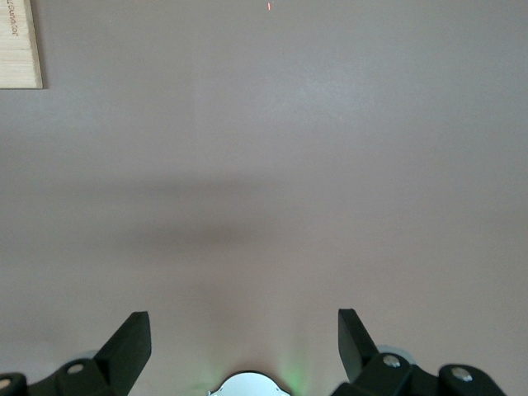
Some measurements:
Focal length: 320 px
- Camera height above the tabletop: 0.608 m
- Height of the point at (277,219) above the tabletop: 0.000 m
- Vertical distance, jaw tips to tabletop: 0.461 m
